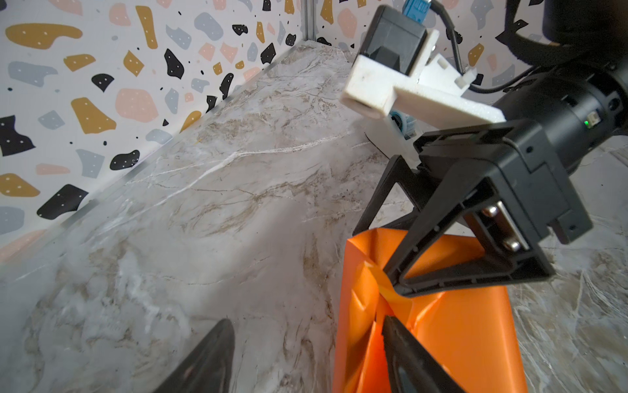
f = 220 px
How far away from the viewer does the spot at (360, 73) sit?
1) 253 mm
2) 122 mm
2
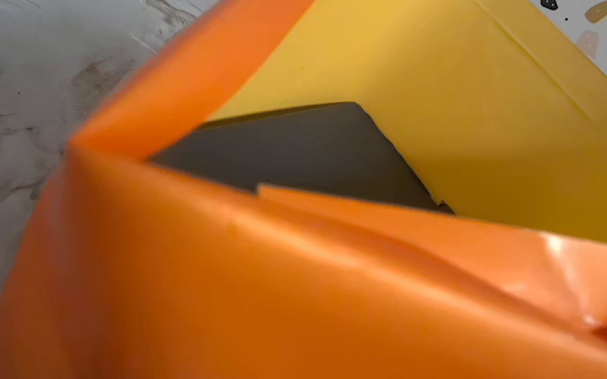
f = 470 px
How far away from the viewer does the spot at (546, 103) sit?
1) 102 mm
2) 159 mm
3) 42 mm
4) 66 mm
2
